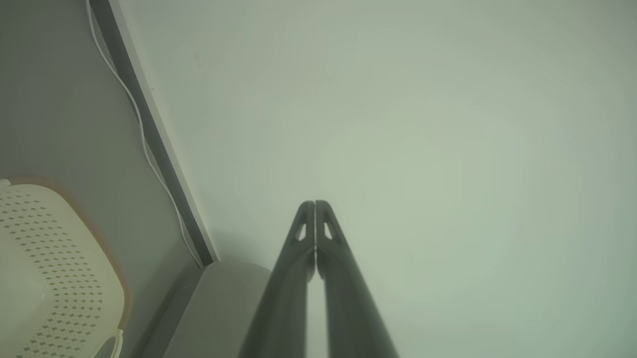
Taking depth into account, pixel (x=171, y=76) and the basket seen at (x=55, y=268) are 48 cm apart.
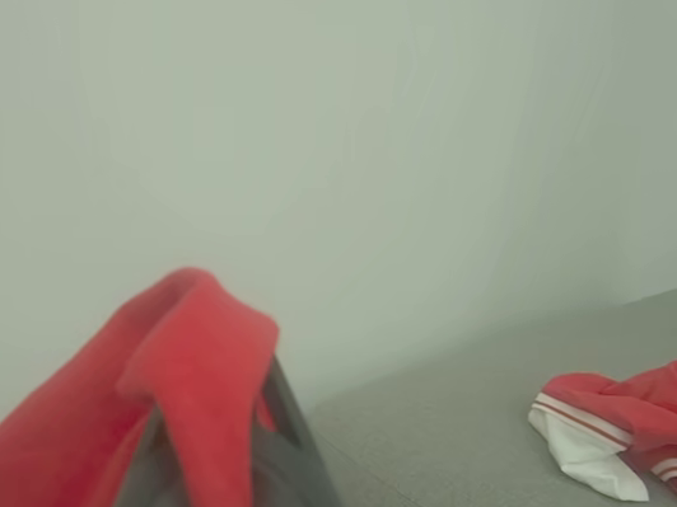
Taking depth into account, pixel (x=556, y=287) and pixel (x=649, y=404) are 78 cm apart.
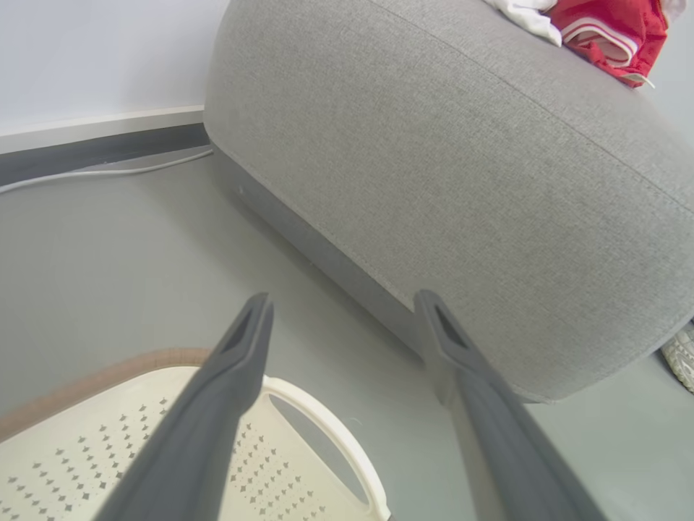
Taking depth into account, pixel (x=654, y=242) and the grey seat seen at (x=466, y=160) are 16 cm apart.
